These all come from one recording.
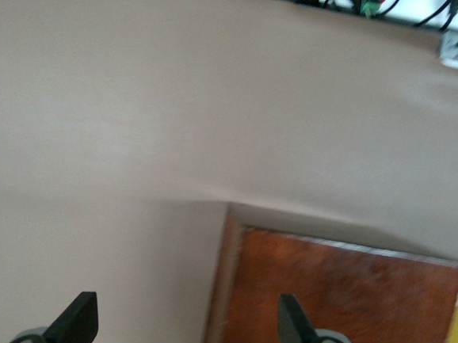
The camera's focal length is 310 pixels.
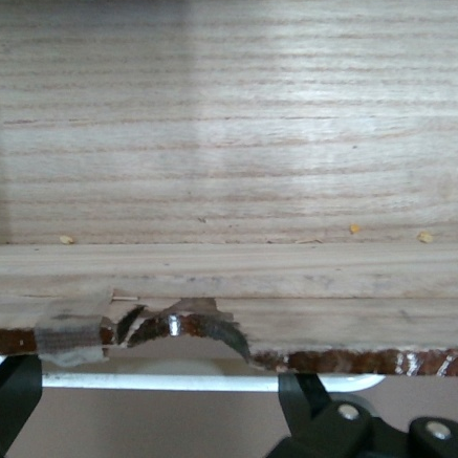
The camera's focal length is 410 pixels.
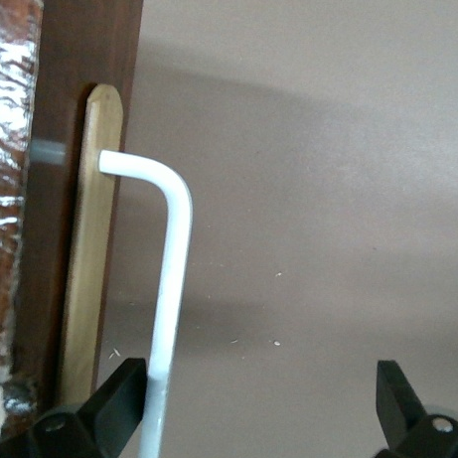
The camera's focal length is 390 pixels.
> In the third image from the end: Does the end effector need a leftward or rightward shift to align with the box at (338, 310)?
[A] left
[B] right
B
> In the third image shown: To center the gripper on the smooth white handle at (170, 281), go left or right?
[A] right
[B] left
B
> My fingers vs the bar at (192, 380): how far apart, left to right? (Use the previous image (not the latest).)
1.4cm to the right
